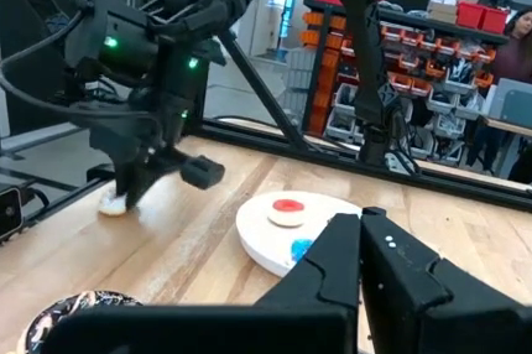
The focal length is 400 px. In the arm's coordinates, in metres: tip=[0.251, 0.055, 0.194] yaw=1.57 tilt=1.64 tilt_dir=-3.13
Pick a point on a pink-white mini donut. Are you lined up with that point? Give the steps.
Pink-white mini donut: pixel (113, 204)
Where the gripper would land if it went straight down: below the image
Gap right in the image ~ -0.218 m
Gap up in the image ~ 0.324 m
Image right, in the arm's axes = (cos(yaw), sin(yaw)) = (cos(1.57), sin(1.57)) = (0.001, 1.000)
Image up, in the arm's axes = (-sin(yaw), cos(yaw)) = (-1.000, 0.001)
Move = gap right * image right + gap up * image up = -0.218 * (0.001, 1.000) + 0.324 * (-1.000, 0.001) = (-0.324, -0.218) m
Target = tip + move = (0.251, 0.055) + (-0.324, -0.218) = (-0.073, -0.163) m
Length of the move = sqrt((-0.324)**2 + (-0.218)**2) = 0.391 m
Lined up (within 0.02 m)? 0.391 >= 0.02, so no
